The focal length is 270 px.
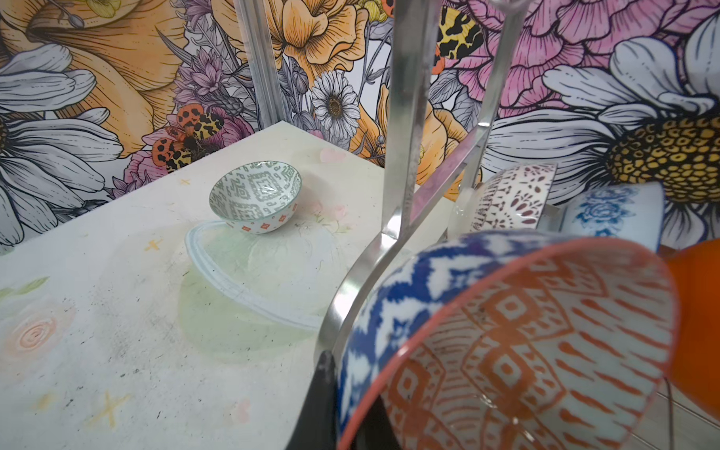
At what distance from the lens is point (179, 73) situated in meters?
0.454

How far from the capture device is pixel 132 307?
0.945 ft

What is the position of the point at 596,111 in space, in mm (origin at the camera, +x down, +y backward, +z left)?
(-103, -270, -227)

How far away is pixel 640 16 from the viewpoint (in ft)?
0.733

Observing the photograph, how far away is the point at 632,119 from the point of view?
258mm

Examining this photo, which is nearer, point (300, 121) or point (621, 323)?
point (621, 323)

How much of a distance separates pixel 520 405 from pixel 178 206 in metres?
0.460

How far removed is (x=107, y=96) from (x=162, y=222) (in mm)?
220

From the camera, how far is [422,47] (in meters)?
0.094

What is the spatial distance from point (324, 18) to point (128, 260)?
44.0 cm

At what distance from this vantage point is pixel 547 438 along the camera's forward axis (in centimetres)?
12.2

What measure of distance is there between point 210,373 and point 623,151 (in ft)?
1.448

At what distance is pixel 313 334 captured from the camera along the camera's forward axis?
0.891 ft

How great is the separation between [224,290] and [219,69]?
0.430 meters

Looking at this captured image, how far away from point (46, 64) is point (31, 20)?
0.048m

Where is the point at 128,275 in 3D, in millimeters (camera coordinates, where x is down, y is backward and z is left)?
(59, -316, 288)

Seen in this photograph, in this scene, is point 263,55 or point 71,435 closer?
point 71,435

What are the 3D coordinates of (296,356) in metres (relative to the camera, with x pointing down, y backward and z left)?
(0.118, -0.257, 0.062)

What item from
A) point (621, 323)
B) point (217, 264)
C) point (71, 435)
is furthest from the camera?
point (217, 264)

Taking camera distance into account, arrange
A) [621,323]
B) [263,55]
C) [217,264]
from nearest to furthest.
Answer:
[621,323] → [217,264] → [263,55]

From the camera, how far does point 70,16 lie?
0.330 meters

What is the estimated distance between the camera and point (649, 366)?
0.327ft

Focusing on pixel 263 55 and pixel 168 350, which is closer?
pixel 168 350
